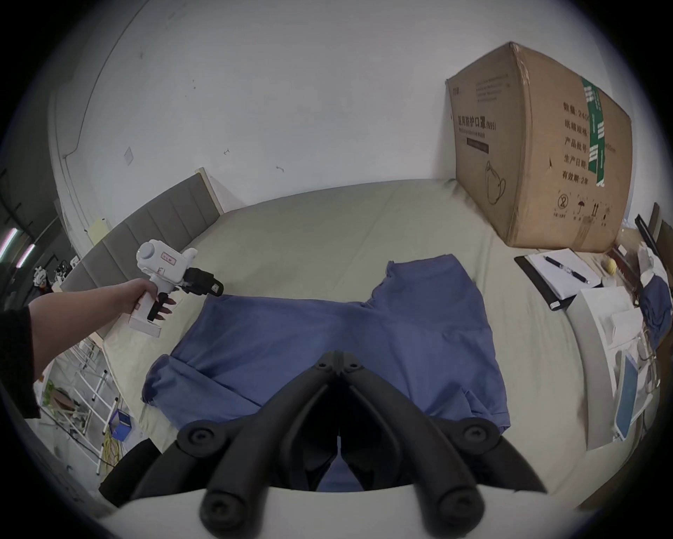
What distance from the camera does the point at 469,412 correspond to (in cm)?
16.8

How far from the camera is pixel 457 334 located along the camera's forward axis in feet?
0.842

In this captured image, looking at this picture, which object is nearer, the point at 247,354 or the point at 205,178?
the point at 247,354

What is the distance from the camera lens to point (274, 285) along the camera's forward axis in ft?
1.517

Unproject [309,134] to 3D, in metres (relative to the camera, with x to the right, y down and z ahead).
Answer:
(-0.136, -0.683, 0.857)

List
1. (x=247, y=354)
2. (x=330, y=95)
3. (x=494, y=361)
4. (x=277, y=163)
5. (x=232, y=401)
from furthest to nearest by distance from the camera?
(x=277, y=163) → (x=330, y=95) → (x=247, y=354) → (x=232, y=401) → (x=494, y=361)

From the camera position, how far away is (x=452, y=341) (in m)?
0.253

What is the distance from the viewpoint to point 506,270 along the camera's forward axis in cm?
32.5

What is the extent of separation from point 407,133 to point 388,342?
36.01 inches

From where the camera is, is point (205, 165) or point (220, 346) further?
point (205, 165)

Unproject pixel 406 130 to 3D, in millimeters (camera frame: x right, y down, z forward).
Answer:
(326, -647, 742)

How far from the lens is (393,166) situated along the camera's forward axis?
2.865 ft

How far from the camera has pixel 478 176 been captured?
522 mm

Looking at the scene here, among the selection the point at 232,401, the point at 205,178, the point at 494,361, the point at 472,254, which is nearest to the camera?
the point at 494,361

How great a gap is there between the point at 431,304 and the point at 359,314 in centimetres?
12.7

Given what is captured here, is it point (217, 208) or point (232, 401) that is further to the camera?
point (217, 208)

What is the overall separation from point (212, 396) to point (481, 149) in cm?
92.4

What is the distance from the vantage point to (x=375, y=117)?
73.8 cm

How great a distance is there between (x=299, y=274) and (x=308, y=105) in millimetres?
861

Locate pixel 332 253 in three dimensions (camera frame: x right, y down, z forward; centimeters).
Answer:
(-1.0, -4.3, 50.9)

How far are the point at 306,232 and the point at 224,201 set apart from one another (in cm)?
99.3

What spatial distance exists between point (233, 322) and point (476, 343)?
457 mm

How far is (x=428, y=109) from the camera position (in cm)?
64.4
